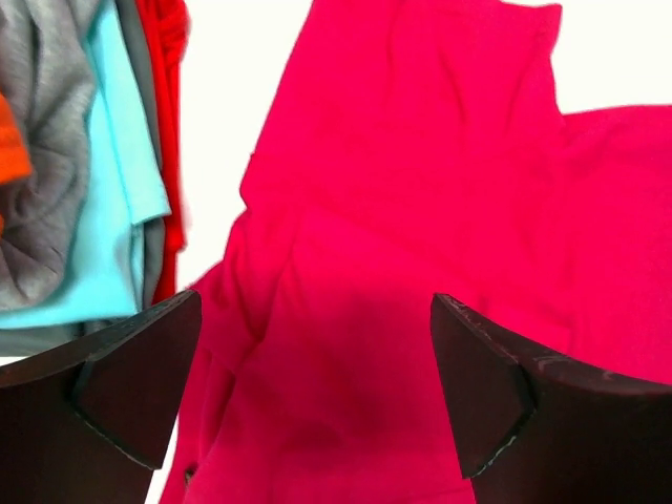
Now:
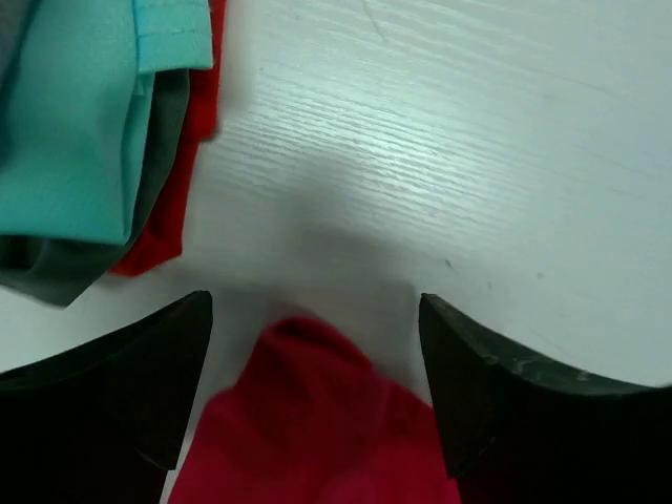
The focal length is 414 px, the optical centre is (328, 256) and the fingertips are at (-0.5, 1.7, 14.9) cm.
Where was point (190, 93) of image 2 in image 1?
[165, 227]
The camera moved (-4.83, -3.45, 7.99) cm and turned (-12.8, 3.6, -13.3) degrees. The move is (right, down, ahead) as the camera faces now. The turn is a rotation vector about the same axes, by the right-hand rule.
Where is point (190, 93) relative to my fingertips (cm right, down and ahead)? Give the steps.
Same point in image 1: (165, 227)
Lens distortion: small
Corrected for the turn = (165, 227) rotated by (12.8, -3.6, 13.3) degrees = (148, 86)
Disparity in x = 148 - 190 = -42 px
Pixels from centre = 148 - 328 = -180 px
Depth = (focal length × move right - pixels from centre × move ahead) / disparity = (414 × (-4.83) - (-180) × 7.99) / (-42) = (-1999.62 - (-1438.2)) / (-42) = -561.42 / (-42) = 13.4 cm
Right of the camera = (x - centre x) × depth / focal length = (190 - 328) × 13.4 / 414 = -4.5 cm
Down from the camera = (y - centre y) × depth / focal length = (93 - 256) × 13.4 / 414 = -5.3 cm
Offset = (right, down, depth) - fingertips = (-4.5, -5.3, 13.4) - (-0.5, 1.7, 14.9) = (-4.0, -7.0, -1.5) cm
If I closed now, would that point be between the fingertips? no
